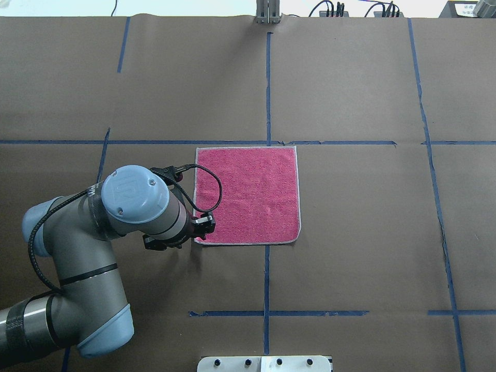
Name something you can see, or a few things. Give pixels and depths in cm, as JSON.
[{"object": "aluminium profile post", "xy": [268, 11], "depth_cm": 99.2}, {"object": "steel metal cup", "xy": [484, 9], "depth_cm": 107.7}]
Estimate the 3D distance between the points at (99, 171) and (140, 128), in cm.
14.3
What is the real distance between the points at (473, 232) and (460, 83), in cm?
41.0
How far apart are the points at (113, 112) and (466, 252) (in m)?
0.911
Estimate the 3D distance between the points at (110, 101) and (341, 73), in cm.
61.0
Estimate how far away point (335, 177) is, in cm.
86.3
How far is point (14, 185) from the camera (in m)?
0.851
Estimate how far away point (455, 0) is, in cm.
112.2
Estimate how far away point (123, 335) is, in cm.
49.0
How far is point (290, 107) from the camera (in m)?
0.937
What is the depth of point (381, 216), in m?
0.829
